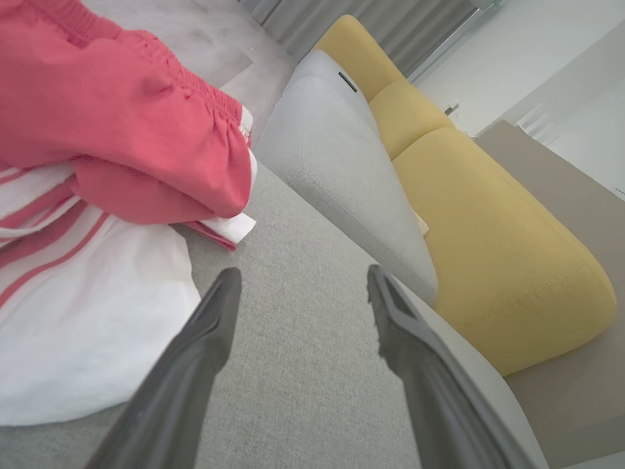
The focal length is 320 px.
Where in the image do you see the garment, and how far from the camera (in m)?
[55,195], 0.146 m

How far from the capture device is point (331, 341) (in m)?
0.29

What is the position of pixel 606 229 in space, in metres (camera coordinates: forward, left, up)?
(1.007, -0.935, 0.016)

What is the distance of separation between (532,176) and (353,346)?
1463mm

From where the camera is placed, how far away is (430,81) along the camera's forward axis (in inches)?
115.95

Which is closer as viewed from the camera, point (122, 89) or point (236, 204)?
point (122, 89)

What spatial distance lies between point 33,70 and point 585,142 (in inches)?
81.22

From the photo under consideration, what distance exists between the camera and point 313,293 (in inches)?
12.41

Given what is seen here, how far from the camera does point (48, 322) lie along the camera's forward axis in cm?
14.0

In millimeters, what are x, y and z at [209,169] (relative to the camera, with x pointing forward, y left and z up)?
(180, 59, 37)

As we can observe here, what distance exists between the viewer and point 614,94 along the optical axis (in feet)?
5.21

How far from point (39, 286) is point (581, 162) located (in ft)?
6.45

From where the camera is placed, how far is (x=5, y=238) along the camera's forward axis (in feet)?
0.39

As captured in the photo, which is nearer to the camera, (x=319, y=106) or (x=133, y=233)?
(x=133, y=233)

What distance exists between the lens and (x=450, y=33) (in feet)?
10.88

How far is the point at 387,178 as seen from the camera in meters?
1.07

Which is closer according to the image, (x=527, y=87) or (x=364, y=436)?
(x=364, y=436)

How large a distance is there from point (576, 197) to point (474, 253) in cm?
56.3
